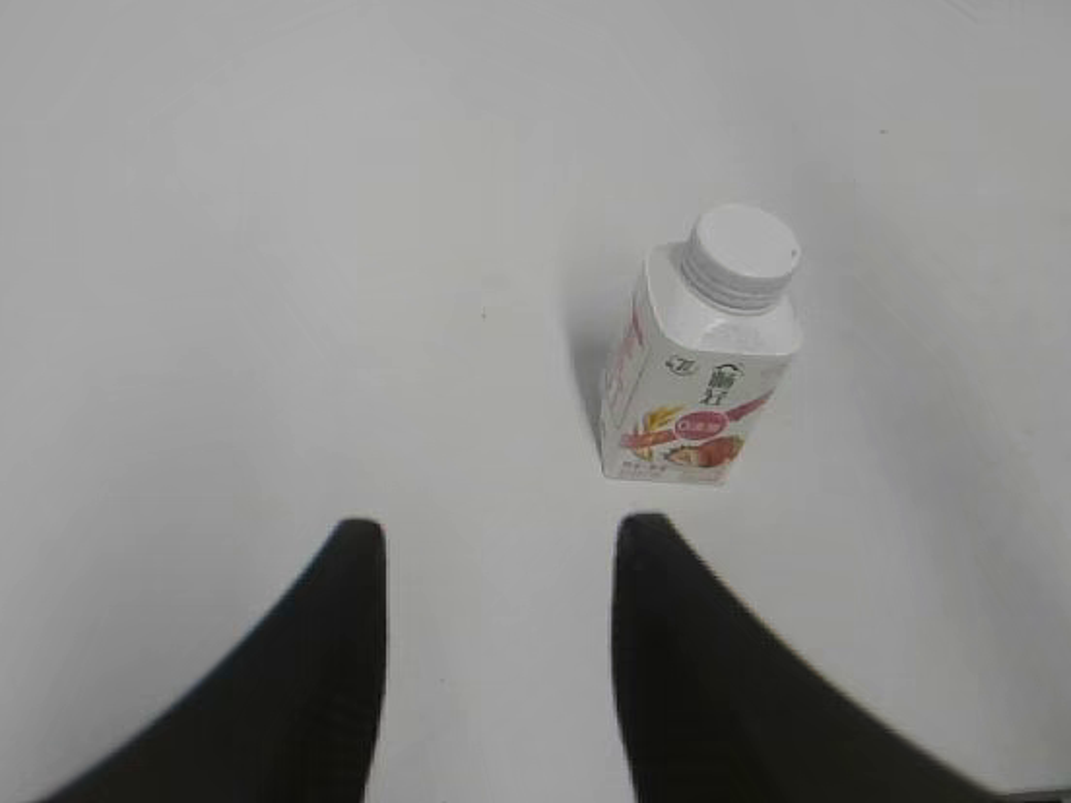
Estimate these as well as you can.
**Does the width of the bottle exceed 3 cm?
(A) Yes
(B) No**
A

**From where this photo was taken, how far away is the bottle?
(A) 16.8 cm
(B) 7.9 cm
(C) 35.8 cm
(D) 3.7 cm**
C

